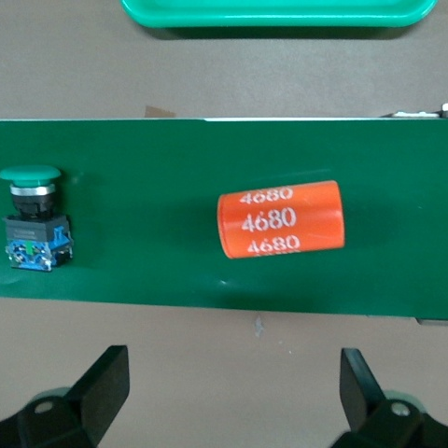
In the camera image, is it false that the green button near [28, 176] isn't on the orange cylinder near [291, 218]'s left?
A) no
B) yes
B
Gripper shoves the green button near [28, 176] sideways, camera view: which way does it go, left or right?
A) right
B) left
B
